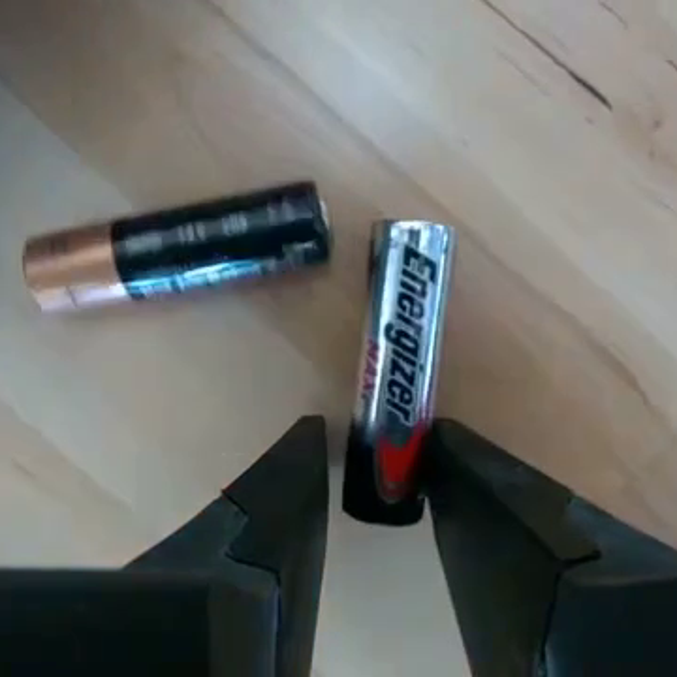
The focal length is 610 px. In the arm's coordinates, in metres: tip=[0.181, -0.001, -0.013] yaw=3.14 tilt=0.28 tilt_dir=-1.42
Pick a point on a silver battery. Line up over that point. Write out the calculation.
Silver battery: at (397, 358)
Going straight down, the gripper lands at: (380, 448)
Error right in the picture ≈ 0.002 m
Error up in the picture ≈ 0.017 m
Picture right, in the arm's axes = (cos(yaw), sin(yaw)) = (cos(3.14), sin(3.14)) = (-1.000, 0.002)
Picture up, in the arm's axes = (-sin(yaw), cos(yaw)) = (-0.002, -1.000)
Move = error right × picture right + error up × picture up = 0.002 × (-1.000, 0.002) + 0.017 × (-0.002, -1.000) = (-0.002, -0.017) m
New position = tip + move = (0.181, -0.001) + (-0.002, -0.017) = (0.179, -0.018) m
Length of the move = √((-0.002)² + (-0.017)²) = 0.017 m
Lined up already (within 0.02 m)? 0.017 < 0.02, so yes
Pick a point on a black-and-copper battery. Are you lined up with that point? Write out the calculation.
Black-and-copper battery: at (181, 245)
Going straight down, the gripper lands at: (380, 448)
Error right in the picture ≈ -0.033 m
Error up in the picture ≈ 0.035 m
Picture right, in the arm's axes = (cos(yaw), sin(yaw)) = (cos(3.14), sin(3.14)) = (-1.000, 0.002)
Picture up, in the arm's axes = (-sin(yaw), cos(yaw)) = (-0.002, -1.000)
Move = error right × picture right + error up × picture up = -0.033 × (-1.000, 0.002) + 0.035 × (-0.002, -1.000) = (0.033, -0.035) m
New position = tip + move = (0.181, -0.001) + (0.033, -0.035) = (0.214, -0.036) m
Length of the move = √(0.033² + (-0.035)²) = 0.048 m
Lined up (within 0.02 m)? 0.048 ≥ 0.02, so no
